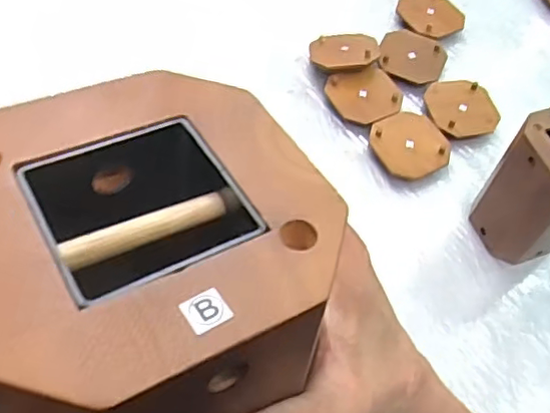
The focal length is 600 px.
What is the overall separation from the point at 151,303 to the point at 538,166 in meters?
0.558

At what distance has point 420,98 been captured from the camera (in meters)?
0.844

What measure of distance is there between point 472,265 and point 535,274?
3.12 inches

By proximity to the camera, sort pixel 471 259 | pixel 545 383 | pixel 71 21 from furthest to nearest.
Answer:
pixel 71 21, pixel 471 259, pixel 545 383

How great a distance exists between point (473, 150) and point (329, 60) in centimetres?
23.5

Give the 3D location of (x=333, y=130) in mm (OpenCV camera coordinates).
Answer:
(79, -103, 811)

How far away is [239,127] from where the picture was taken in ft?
0.585

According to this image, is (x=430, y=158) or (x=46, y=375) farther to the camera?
(x=430, y=158)

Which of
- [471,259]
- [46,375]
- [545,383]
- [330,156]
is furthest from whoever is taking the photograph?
[330,156]

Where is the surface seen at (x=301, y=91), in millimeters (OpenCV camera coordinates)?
(37, -162, 845)

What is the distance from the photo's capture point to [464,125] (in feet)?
2.672

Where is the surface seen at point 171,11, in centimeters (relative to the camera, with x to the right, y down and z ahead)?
(-16.1, -30.5, 94.6)

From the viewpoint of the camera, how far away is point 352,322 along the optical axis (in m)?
0.207

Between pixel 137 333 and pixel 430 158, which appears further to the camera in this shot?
pixel 430 158

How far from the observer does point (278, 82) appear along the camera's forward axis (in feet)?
2.814

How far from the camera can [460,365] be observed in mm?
658

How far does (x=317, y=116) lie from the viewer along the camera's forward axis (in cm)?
82.2

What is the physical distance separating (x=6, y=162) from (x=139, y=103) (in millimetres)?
41

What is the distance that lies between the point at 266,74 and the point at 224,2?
0.613 feet

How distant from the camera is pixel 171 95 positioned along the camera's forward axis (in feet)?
0.600

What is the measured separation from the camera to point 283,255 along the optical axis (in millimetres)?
149

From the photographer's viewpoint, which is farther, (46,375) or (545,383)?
(545,383)

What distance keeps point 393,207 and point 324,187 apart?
612 mm
